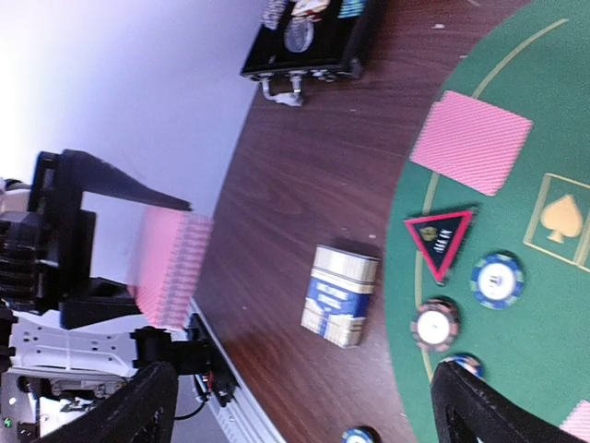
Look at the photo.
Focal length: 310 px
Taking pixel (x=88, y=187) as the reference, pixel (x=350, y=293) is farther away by 132 mm.
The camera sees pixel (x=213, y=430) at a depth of 474 mm.
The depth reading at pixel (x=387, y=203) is 295 mm.
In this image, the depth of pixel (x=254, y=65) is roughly 510 mm.
